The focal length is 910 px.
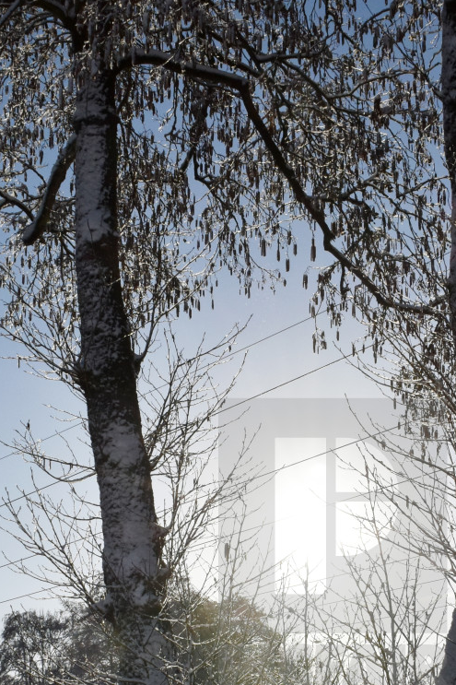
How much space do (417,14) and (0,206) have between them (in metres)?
2.55

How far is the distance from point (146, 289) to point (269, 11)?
163 centimetres

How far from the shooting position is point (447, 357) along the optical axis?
12.5 ft

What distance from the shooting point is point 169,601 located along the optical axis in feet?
12.2

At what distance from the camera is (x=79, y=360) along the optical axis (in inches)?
167

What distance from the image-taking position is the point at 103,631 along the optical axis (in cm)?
403

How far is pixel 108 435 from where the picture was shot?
3991 millimetres

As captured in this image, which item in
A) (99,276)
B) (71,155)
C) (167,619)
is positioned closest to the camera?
(167,619)

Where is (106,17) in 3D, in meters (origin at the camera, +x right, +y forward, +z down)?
(-0.50, 4.35, -1.38)

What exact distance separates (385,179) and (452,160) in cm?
132

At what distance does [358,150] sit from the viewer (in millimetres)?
5261

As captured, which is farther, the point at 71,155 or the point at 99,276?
the point at 71,155

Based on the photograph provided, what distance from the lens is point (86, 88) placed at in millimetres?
4513

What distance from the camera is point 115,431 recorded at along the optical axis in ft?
13.1

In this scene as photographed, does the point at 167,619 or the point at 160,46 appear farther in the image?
the point at 160,46

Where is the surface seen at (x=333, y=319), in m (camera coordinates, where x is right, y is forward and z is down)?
(0.64, 5.59, -0.13)

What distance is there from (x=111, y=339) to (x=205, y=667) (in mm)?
1485

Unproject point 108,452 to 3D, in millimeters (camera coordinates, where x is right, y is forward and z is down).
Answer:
(-507, 3962, 478)

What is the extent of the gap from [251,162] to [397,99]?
955 millimetres

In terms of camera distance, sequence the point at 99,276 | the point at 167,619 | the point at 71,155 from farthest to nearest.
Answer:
1. the point at 71,155
2. the point at 99,276
3. the point at 167,619

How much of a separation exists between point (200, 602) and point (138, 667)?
0.57 metres

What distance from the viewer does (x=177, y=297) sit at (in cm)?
554
